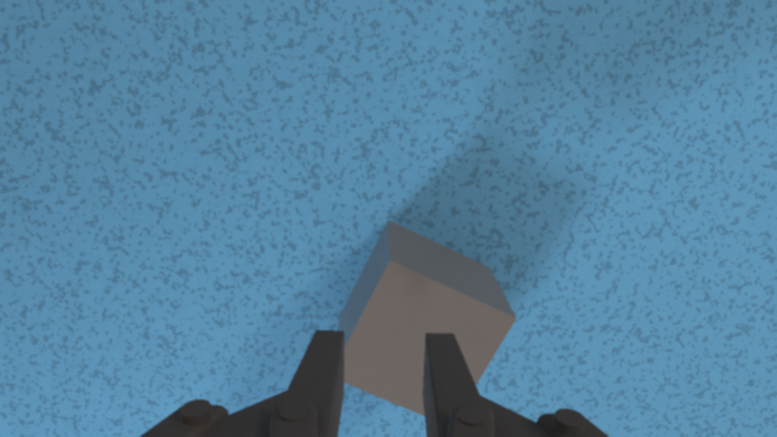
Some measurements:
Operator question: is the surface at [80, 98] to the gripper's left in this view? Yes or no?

yes

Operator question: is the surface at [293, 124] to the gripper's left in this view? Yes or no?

yes

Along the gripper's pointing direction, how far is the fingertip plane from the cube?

1 in

